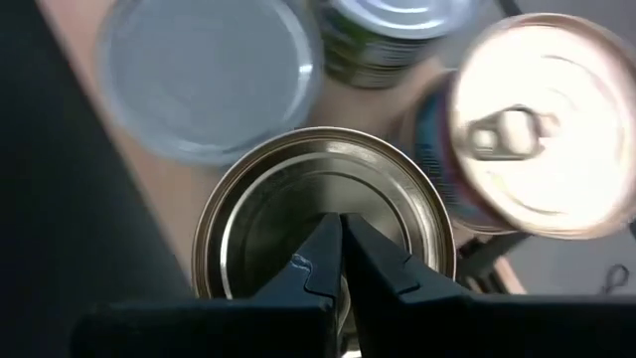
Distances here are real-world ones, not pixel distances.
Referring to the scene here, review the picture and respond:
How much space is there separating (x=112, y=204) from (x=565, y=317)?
21.1cm

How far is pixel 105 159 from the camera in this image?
18.7 cm

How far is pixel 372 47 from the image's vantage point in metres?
0.155

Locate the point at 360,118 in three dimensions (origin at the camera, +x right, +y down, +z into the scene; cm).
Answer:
(2.5, -3.5, 18.8)

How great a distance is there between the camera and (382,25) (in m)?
0.139

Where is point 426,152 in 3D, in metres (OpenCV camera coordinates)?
(0.046, -0.011, 0.134)

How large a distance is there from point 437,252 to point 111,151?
0.183 meters

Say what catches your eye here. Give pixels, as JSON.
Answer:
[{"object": "gold-topped can", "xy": [320, 212]}]

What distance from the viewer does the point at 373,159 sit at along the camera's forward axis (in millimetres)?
113

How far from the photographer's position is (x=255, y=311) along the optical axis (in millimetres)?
35

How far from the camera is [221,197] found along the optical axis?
0.355ft

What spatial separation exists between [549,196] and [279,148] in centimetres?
8.8

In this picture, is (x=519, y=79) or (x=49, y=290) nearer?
(x=519, y=79)

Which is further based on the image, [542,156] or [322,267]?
[542,156]

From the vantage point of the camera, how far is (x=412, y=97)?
0.191 meters

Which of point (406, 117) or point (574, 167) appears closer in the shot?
point (574, 167)

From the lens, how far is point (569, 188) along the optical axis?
0.340ft

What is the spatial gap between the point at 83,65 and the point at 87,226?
0.091 meters
